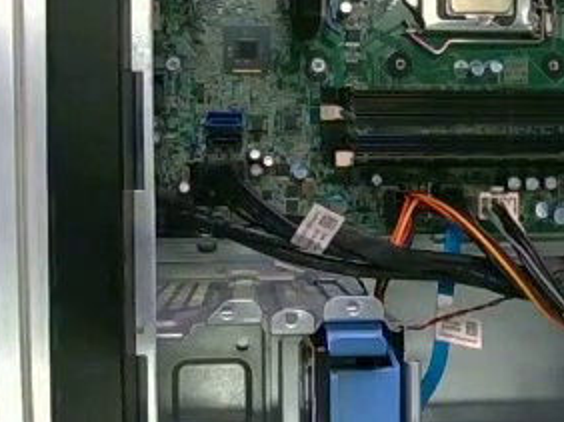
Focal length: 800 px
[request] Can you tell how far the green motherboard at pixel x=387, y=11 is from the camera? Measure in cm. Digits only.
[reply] 37.1
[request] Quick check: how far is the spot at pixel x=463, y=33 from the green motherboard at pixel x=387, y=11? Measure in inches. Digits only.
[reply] 1.5
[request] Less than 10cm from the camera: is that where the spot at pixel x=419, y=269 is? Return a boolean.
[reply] False
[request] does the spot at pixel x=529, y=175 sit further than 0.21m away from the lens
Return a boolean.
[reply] True
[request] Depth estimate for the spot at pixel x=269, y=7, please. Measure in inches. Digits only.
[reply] 14.5
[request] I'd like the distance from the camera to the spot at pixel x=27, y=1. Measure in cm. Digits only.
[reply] 38.0
